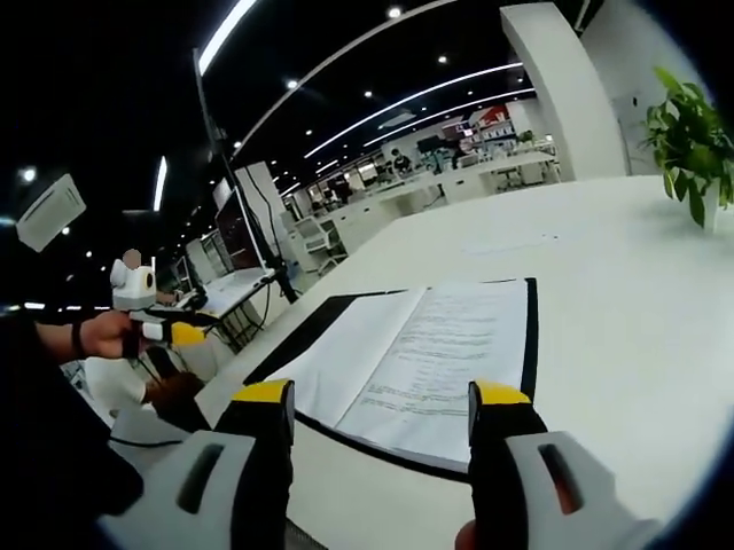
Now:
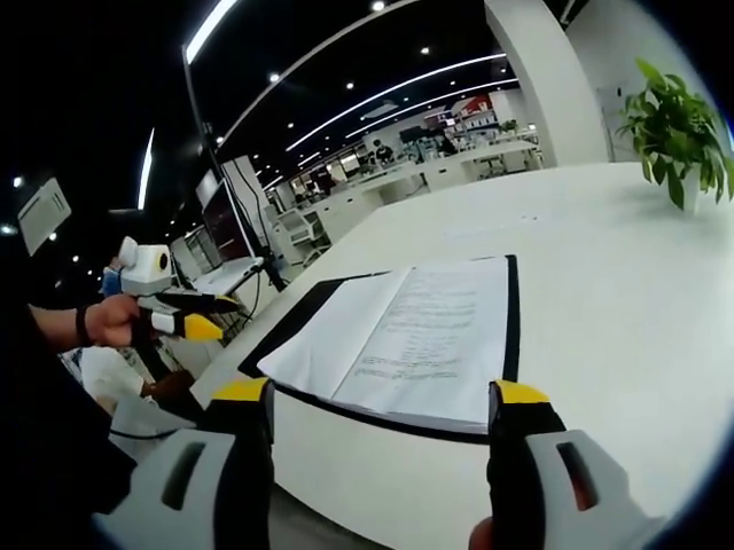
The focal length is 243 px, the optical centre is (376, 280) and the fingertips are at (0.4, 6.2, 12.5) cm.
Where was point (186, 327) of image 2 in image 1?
[173, 336]
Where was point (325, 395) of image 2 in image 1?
[329, 423]
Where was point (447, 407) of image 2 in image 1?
[458, 447]
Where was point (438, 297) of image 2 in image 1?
[454, 323]
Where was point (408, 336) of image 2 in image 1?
[420, 365]
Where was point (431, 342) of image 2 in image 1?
[444, 373]
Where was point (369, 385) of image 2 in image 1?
[376, 416]
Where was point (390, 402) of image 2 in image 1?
[397, 437]
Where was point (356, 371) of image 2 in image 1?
[362, 400]
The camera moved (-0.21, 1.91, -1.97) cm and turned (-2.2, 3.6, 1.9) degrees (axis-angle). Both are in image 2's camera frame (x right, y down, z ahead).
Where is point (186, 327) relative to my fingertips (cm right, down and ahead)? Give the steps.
In image 1: (173, 336)
Lens distortion: too large to triangulate
Estimated depth ≈ 21.0 cm
Right of the camera ≈ -21.7 cm
Down from the camera ≈ 5.3 cm
From the fingertips = (right, down, depth) - fingertips = (-21.7, 5.3, 21.0) - (0.4, 6.2, 12.5) = (-22.1, -0.9, 8.5) cm
If I closed now, would that point be between the fingertips? no
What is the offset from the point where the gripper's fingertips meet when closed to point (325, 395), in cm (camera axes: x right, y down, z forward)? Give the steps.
In image 1: (329, 423)
Lens distortion: too large to triangulate
Estimated depth ≈ 27.1 cm
Right of the camera ≈ -6.3 cm
Down from the camera ≈ 14.2 cm
From the fingertips = (right, down, depth) - fingertips = (-6.3, 14.2, 27.1) - (0.4, 6.2, 12.5) = (-6.7, 8.0, 14.6) cm
If I closed now, would that point be between the fingertips? no
